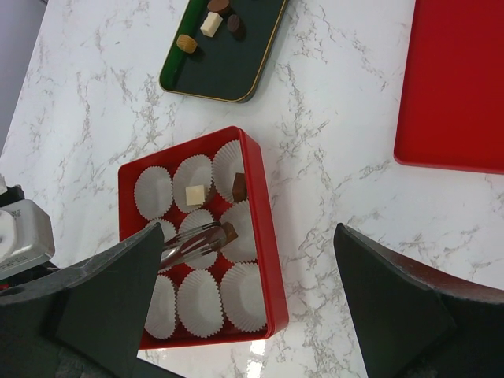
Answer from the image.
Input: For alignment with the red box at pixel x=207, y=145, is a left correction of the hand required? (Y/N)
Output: Y.
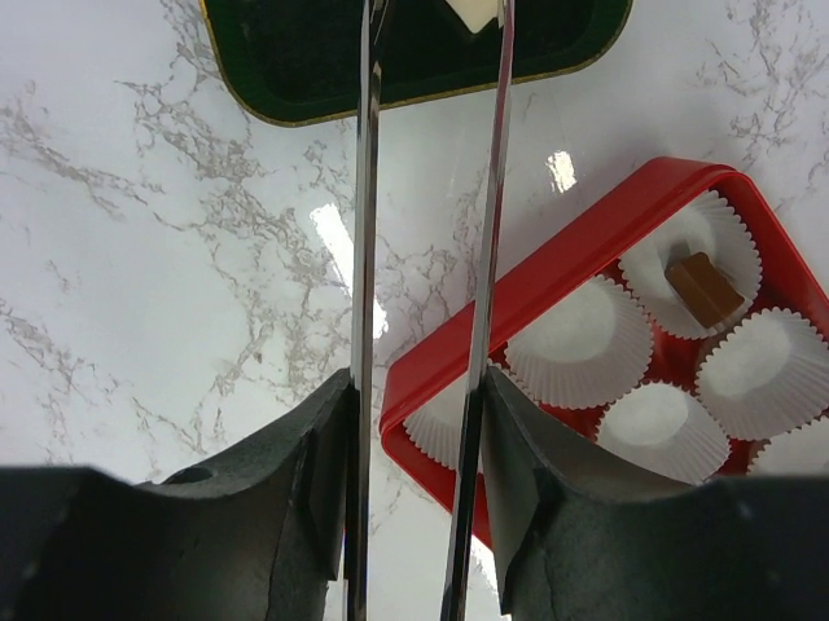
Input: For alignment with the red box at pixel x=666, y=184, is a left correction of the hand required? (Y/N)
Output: N.
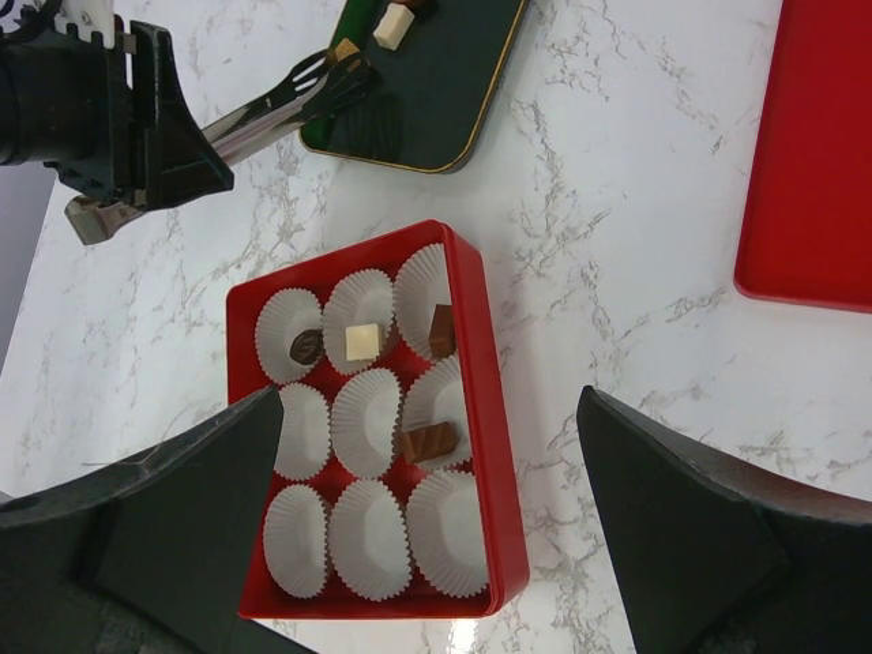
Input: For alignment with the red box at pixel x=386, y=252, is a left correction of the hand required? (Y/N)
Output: Y.
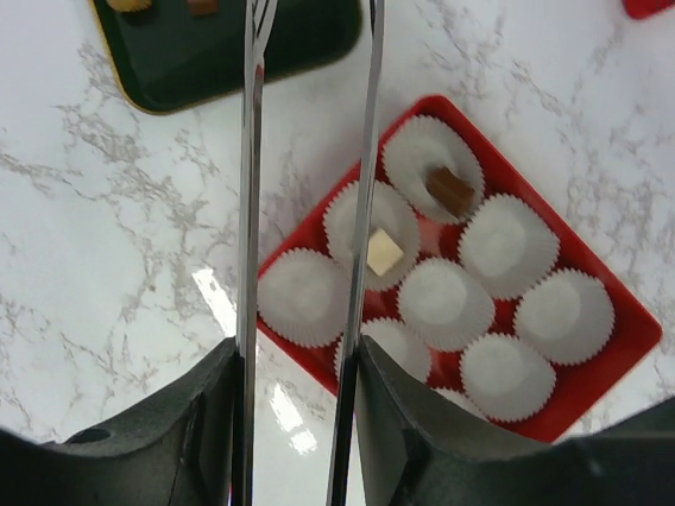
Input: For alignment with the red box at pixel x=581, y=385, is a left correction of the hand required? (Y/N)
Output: N.
